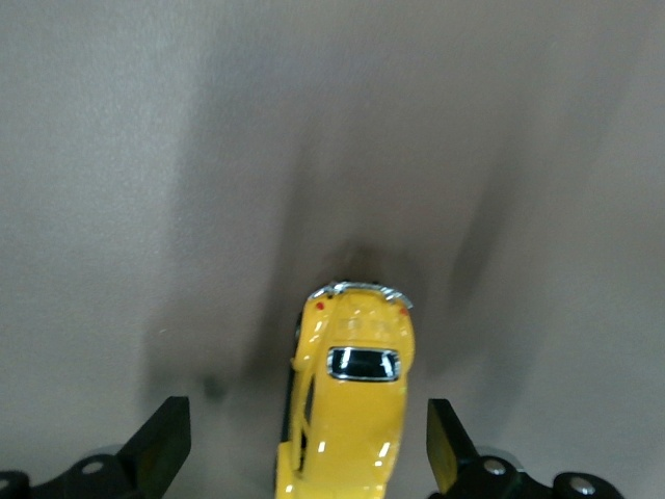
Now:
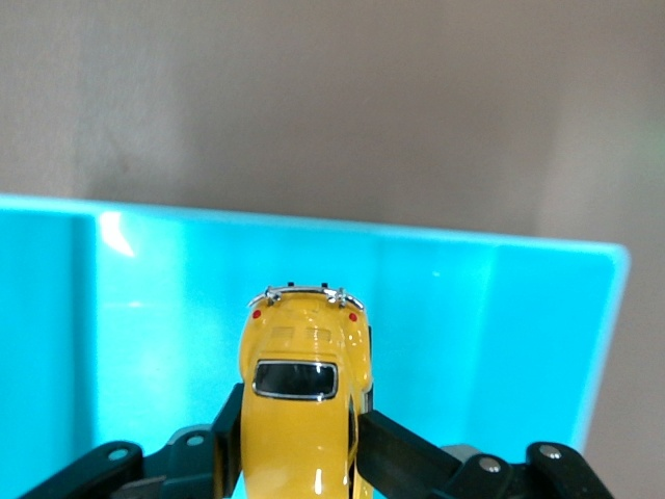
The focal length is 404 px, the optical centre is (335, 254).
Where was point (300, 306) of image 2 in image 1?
moved
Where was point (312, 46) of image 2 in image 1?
[64, 239]
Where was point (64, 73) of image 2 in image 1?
out of view
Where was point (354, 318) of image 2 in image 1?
moved
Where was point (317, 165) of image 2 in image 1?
[61, 422]
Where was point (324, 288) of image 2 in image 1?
moved
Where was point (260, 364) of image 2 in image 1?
moved
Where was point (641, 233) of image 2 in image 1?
out of view
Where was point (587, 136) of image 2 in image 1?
[583, 409]
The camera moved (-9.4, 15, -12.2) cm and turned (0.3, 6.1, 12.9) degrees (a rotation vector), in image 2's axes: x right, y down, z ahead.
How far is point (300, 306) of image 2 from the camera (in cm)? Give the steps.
Match in image 1: it moved, so can't triangulate
Depth by eye ≈ 13.5 cm
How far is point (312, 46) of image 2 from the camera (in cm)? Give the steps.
Match in image 1: (64, 239)
Lens distortion: small
Without the rotation = (64, 239) rotated by (-0.3, -6.1, -12.9) degrees = (1, 311)
Shift in x = 1 - 312 = -311 px
Pixels from centre = 1 - 335 = -334 px
Depth = (focal length * move right - pixels from centre * move ahead) / shift = (404 * (-9.4) - (-334) * (-12.2)) / (-311) = (-3797.6 - 4074.8) / (-311) = -7872.4 / (-311) = 25.3 cm
